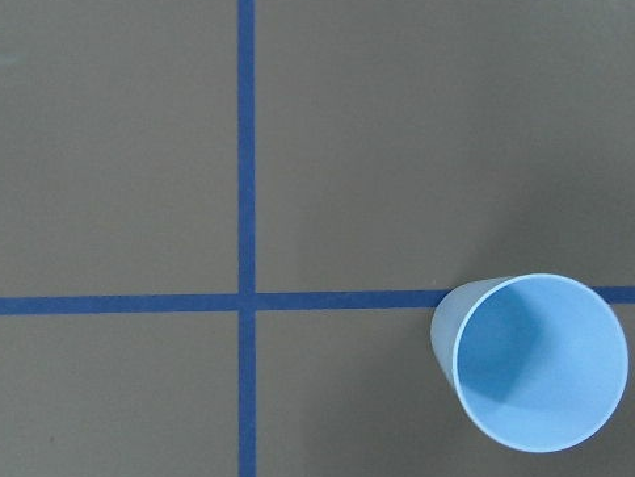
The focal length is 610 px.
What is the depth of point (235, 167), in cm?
35.2
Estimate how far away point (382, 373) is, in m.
0.348
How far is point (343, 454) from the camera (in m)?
0.347
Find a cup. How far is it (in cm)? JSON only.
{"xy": [530, 348], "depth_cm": 33.5}
